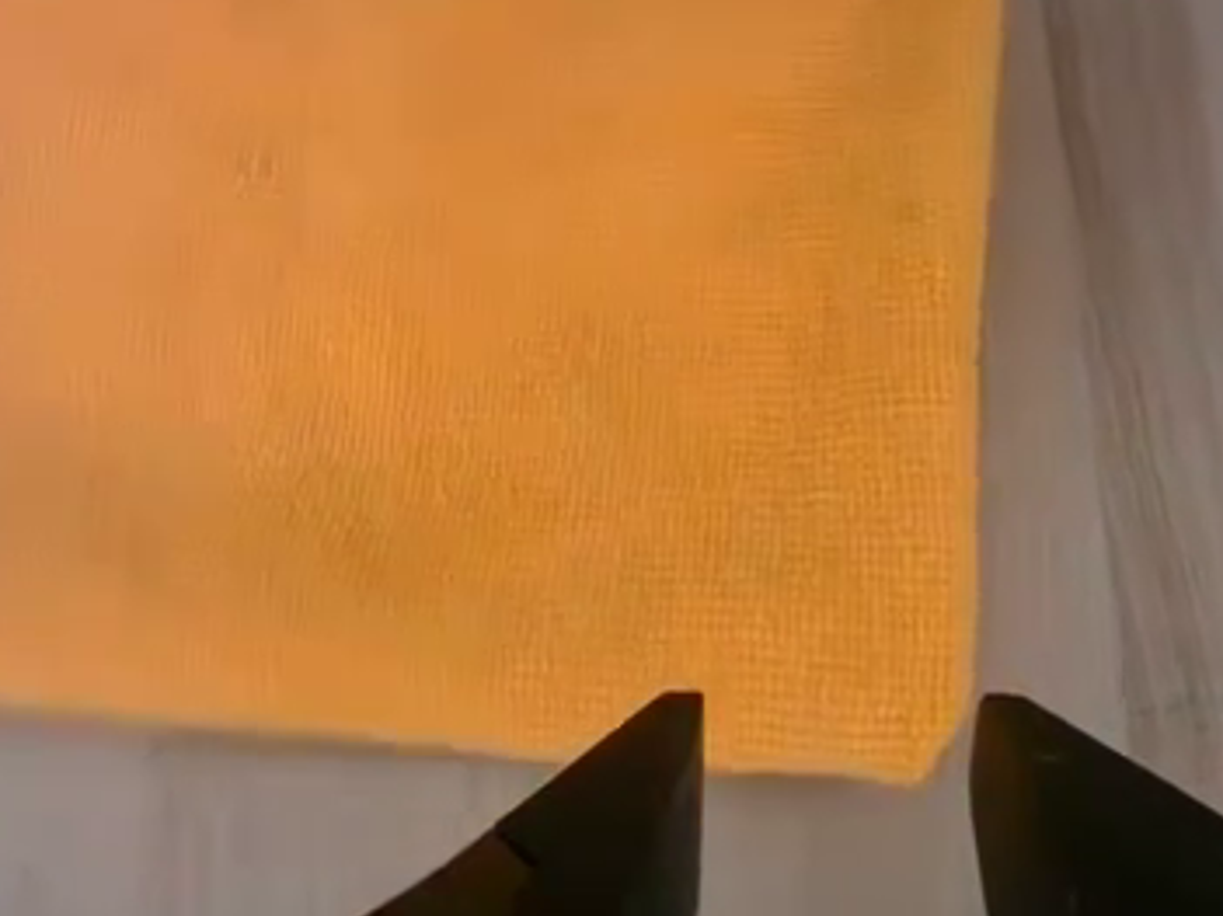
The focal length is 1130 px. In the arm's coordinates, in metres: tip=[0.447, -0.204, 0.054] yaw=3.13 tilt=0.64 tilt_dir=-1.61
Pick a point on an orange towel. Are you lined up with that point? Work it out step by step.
Orange towel: at (301, 301)
Spot straight below the gripper: (806, 800)
Offset right in the image: about -0.075 m
Offset up in the image: about 0.071 m
Image right, in the arm's axes = (cos(yaw), sin(yaw)) = (cos(3.13), sin(3.13)) = (-1.000, 0.012)
Image up, in the arm's axes = (-sin(yaw), cos(yaw)) = (-0.012, -1.000)
Move = offset right * image right + offset up * image up = -0.075 * (-1.000, 0.012) + 0.071 * (-0.012, -1.000) = (0.074, -0.072) m
Target = tip + move = (0.447, -0.204) + (0.074, -0.072) = (0.521, -0.276) m
Length of the move = sqrt(0.074^2 + (-0.072)^2) = 0.103 m
Lined up (within 0.02 m)? 0.103 >= 0.02, so no
